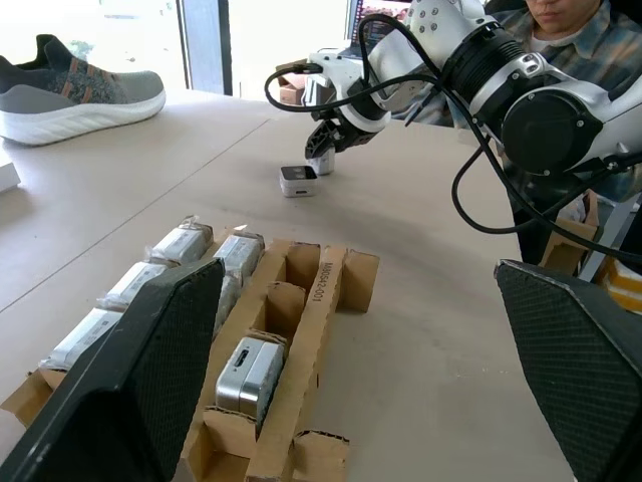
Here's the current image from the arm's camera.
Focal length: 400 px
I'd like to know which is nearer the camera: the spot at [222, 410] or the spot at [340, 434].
The spot at [222, 410].

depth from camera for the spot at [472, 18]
Around 308 mm.

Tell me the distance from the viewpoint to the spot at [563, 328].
Around 74 mm.

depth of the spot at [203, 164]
Around 508 mm.

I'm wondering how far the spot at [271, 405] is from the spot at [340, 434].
Around 50 mm.

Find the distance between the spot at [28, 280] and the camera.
Around 301 mm.

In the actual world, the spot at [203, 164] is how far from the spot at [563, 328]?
Around 490 mm.

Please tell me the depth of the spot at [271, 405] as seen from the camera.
Around 194 mm.

